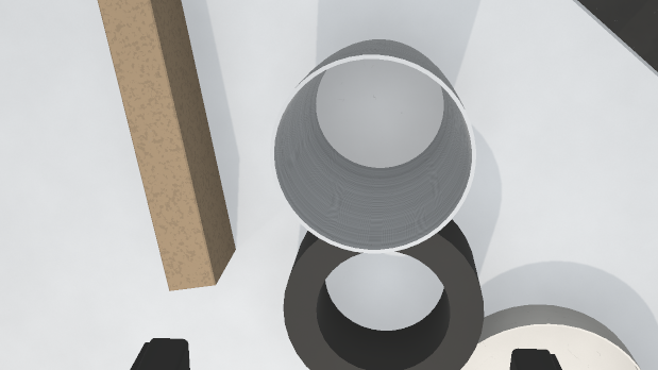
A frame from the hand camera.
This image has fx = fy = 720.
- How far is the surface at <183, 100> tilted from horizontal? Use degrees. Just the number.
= 90
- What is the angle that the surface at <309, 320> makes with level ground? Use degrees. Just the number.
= 0
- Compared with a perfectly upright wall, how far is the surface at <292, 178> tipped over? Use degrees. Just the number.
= 1
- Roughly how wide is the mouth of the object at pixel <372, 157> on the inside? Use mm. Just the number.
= 86
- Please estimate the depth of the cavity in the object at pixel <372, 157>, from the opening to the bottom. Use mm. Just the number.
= 111
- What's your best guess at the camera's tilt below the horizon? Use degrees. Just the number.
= 71
